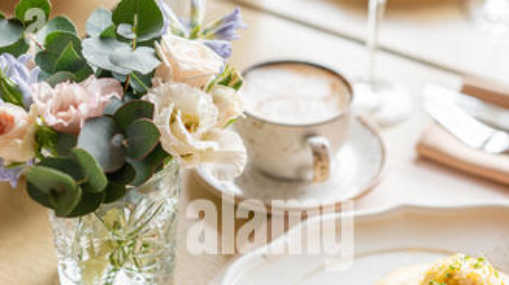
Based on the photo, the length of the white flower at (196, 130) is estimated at 7.3 cm.
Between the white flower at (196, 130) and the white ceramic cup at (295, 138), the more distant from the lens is the white ceramic cup.
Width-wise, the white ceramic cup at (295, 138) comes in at 9.4 cm.
